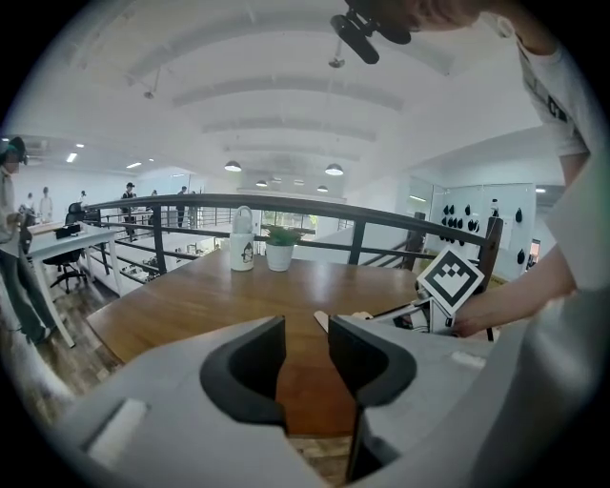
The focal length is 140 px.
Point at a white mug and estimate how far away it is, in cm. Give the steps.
Location: (241, 252)
Edges: (230, 238), (254, 238)
Span in pixels = 254 - 230 = 24 px
Real span: about 7.8 cm
Distance = focal length * real span / span in pixels = 140 * 7.8 / 24 = 45.5 cm
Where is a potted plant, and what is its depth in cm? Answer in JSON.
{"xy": [278, 248], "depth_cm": 46.8}
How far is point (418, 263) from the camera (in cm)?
305.7
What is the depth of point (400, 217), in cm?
75.1
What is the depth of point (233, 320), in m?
0.24
